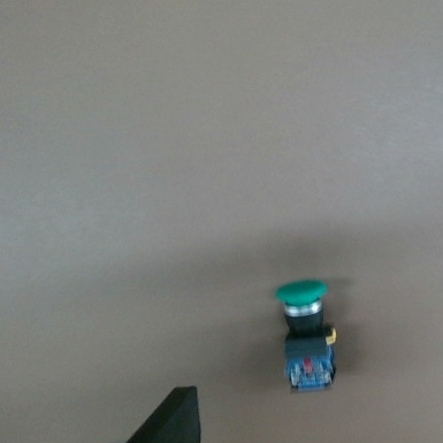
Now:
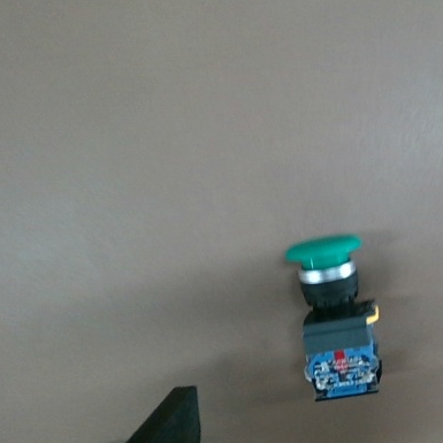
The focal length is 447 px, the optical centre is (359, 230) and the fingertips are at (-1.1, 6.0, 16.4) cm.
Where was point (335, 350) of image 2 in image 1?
[304, 357]
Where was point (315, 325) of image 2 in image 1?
[292, 341]
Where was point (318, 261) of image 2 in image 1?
[296, 302]
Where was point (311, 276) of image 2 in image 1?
[291, 310]
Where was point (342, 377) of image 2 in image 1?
[308, 378]
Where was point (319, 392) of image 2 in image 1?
[292, 387]
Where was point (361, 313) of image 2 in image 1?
[323, 334]
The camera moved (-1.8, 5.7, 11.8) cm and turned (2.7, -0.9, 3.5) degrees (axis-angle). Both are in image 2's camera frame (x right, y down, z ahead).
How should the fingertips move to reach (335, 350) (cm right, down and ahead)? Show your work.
In image 1: (304, 357)
Lens distortion: small
With the camera's turn undone = (304, 357) rotated by (-2.7, 0.9, -3.5) degrees = (319, 383)
Parallax in y = 383 - 350 = 33 px
Pixels from centre = 383 - 230 = 153 px
Depth = (focal length × move down - pixels from centre × move ahead) / parallax = (447 × 5.7 - 153 × 11.8) / 33 = (2547.9 - 1805.4) / 33 = 742.5 / 33 = 22.5 cm
Right of the camera = (x - centre x) × depth / focal length = (335 - 359) × 22.5 / 447 = -1.2 cm
Down from the camera = (y - centre y) × depth / focal length = (350 - 230) × 22.5 / 447 = 6.0 cm
Offset = (right, down, depth) - fingertips = (-1.2, 6.0, 22.5) - (-1.1, 6.0, 16.4) = (-0.1, 0.0, 6.1) cm
Between the fingers? no
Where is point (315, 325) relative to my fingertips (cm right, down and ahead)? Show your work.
In image 1: (292, 341)
Lens distortion: small
With the camera's turn undone = (292, 341) rotated by (-2.7, 0.9, -3.5) degrees = (306, 367)
Parallax in y = 367 - 325 = 42 px
Pixels from centre = 367 - 230 = 137 px
Depth = (focal length × move down - pixels from centre × move ahead) / parallax = (447 × 5.7 - 137 × 11.8) / 42 = (2547.9 - 1616.6) / 42 = 931.3 / 42 = 22.2 cm
Right of the camera = (x - centre x) × depth / focal length = (315 - 359) × 22.2 / 447 = -2.2 cm
Down from the camera = (y - centre y) × depth / focal length = (325 - 230) × 22.2 / 447 = 4.7 cm
Offset = (right, down, depth) - fingertips = (-2.2, 4.7, 22.2) - (-1.1, 6.0, 16.4) = (-1.1, -1.3, 5.8) cm
Between the fingers? no
